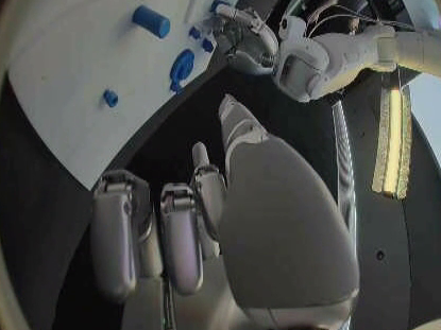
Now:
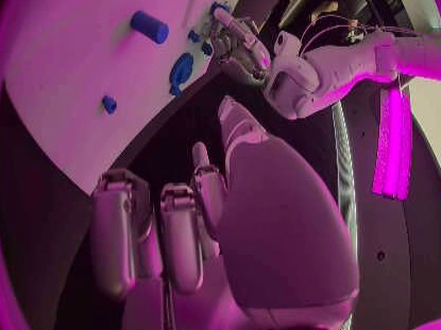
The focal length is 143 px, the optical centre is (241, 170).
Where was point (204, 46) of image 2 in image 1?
[205, 43]
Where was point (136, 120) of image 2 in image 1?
[137, 116]
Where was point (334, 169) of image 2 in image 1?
[334, 168]
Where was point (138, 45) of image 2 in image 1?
[140, 39]
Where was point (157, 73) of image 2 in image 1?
[158, 69]
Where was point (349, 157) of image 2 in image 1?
[349, 156]
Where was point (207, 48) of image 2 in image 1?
[208, 45]
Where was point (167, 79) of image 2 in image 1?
[168, 75]
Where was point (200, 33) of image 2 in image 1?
[201, 30]
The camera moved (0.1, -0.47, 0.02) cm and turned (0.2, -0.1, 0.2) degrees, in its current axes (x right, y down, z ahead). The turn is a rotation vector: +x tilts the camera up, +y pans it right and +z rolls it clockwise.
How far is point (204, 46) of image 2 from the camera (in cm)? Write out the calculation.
In image 1: (205, 43)
Lens distortion: too large to triangulate
Estimated depth ≈ 26.3 cm
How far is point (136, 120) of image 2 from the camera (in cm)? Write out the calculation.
In image 1: (137, 116)
Lens distortion: too large to triangulate
Estimated depth ≈ 20.9 cm
